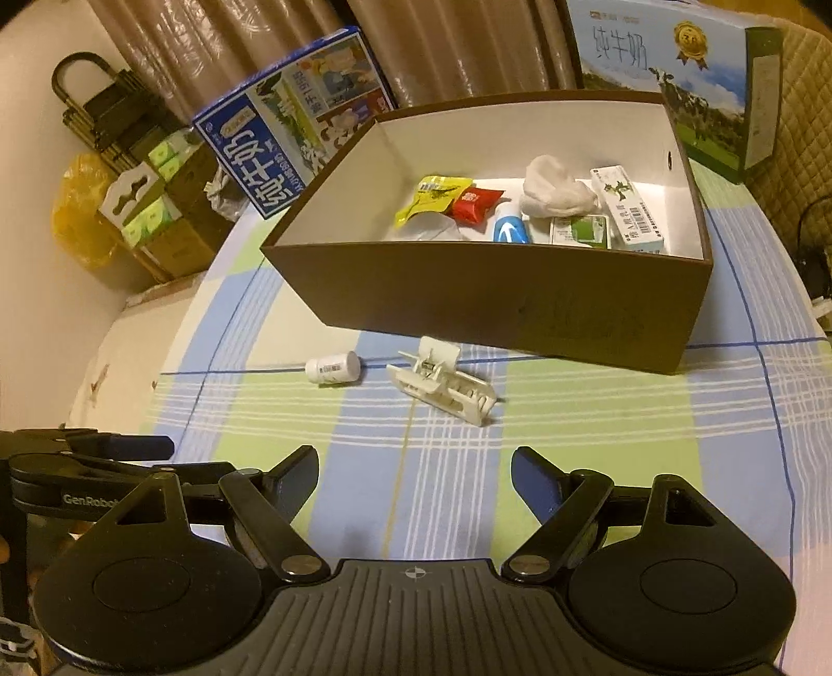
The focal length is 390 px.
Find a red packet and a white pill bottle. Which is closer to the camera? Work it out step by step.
Red packet: pixel (476, 203), depth ≈ 39.2 cm
White pill bottle: pixel (333, 368), depth ≈ 34.5 cm
Depths: 34.5 < 39.2
Closer: white pill bottle
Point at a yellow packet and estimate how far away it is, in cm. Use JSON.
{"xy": [434, 200], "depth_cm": 41.3}
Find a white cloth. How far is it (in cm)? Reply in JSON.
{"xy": [556, 192], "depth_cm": 31.1}
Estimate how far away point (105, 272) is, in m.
1.30
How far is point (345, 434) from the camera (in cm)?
32.9
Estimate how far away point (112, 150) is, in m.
1.16
